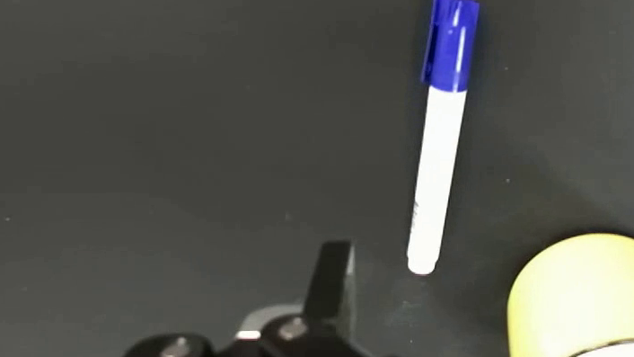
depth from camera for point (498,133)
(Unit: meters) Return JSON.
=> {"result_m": 0.292}
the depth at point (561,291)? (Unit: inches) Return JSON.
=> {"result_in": 10.8}
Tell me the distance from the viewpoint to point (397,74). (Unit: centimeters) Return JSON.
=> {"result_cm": 28.9}
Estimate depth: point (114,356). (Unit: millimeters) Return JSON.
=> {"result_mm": 395}
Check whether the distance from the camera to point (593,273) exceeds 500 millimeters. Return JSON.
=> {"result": false}
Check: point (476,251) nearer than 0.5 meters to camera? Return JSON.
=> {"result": true}
